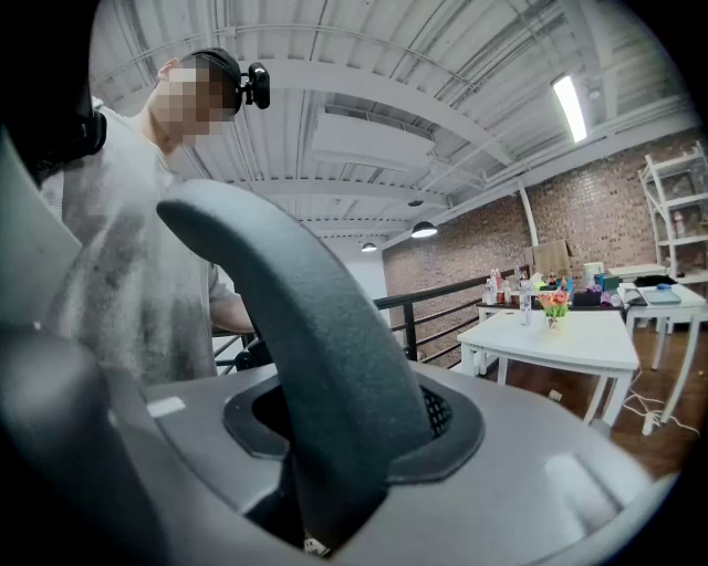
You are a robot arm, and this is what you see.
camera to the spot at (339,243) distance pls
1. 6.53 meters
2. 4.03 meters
1.
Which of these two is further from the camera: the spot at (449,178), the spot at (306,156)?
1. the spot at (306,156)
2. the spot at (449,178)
2.
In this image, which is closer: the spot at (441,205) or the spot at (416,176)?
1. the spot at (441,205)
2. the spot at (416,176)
2.
